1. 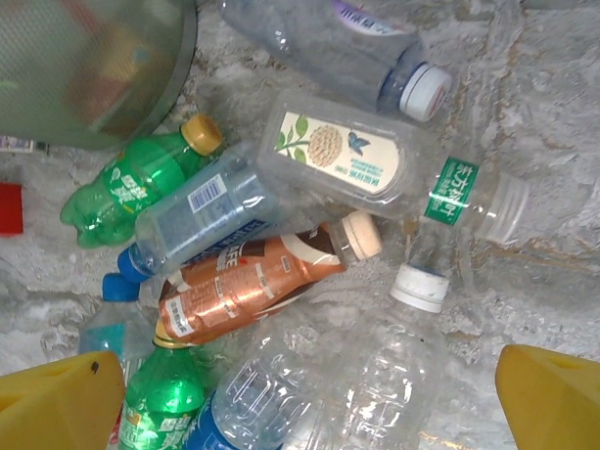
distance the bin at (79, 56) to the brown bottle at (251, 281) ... 196 millimeters
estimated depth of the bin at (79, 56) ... 264 millimeters
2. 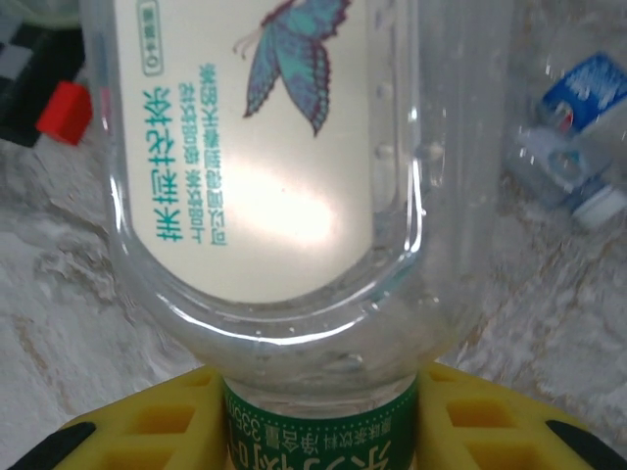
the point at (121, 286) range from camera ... 364 millimeters
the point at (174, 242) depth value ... 61 millimeters
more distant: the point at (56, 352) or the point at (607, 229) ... The point at (56, 352)
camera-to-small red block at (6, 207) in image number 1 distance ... 441 millimeters
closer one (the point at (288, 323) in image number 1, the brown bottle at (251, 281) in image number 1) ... The brown bottle at (251, 281) in image number 1
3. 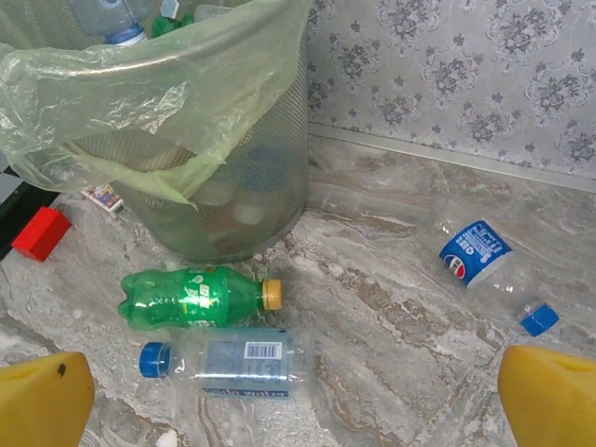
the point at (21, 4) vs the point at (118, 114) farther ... The point at (21, 4)
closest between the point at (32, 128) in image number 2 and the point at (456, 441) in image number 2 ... The point at (456, 441) in image number 2
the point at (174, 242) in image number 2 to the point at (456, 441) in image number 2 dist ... 53 millimeters
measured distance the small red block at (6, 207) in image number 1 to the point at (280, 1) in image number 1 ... 396 millimeters
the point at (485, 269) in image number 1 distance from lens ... 245 millimeters
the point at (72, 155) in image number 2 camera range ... 421 millimeters
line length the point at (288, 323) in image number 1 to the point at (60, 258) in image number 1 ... 286 millimeters
